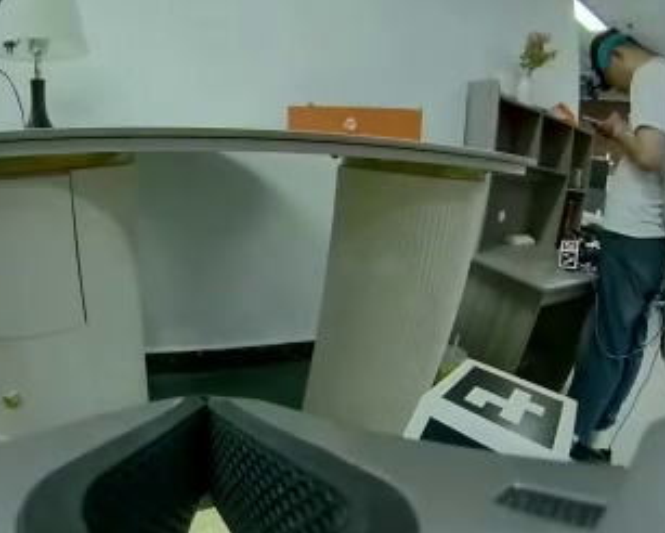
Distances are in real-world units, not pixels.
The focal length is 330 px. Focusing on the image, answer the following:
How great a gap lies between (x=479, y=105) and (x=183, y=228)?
1.082 m

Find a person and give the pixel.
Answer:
(631, 230)

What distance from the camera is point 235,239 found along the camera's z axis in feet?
2.996

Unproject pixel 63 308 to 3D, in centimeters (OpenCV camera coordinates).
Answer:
(-35.3, 6.7, 34.0)

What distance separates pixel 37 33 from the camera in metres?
0.340

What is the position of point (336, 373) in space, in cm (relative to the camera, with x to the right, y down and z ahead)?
(1.6, 22.4, 70.1)

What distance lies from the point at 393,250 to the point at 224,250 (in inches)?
20.62

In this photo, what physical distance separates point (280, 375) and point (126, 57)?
1.081m

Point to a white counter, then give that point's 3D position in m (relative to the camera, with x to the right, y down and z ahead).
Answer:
(20,261), at (-0.370, 0.000, 0.276)

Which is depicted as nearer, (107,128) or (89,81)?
(107,128)

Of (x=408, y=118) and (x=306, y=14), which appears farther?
(x=306, y=14)

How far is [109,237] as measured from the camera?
390 millimetres

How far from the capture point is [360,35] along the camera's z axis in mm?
895

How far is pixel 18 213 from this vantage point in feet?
0.850

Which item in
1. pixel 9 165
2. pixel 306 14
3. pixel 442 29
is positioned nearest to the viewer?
pixel 9 165

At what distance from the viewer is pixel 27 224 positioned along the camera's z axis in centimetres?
27.1

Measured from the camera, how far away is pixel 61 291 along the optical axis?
1.086 ft

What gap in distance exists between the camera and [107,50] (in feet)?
1.893

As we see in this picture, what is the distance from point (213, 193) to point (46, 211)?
0.564 meters
